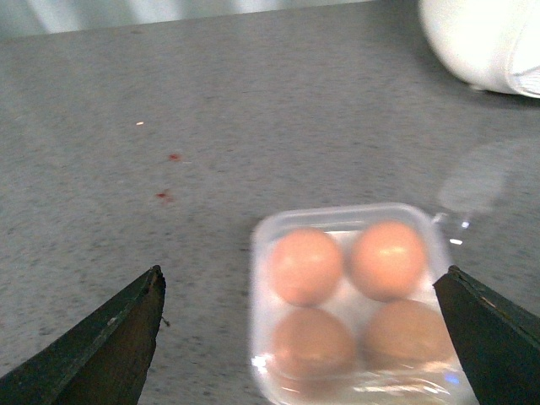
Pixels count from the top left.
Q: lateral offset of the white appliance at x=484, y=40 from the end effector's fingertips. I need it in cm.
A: 17.5 cm to the right
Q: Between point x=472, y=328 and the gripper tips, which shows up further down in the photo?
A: point x=472, y=328
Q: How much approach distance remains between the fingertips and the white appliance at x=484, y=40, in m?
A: ~0.239 m
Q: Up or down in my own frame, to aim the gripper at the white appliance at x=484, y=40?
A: up
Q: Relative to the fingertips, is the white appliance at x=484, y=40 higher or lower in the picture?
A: higher
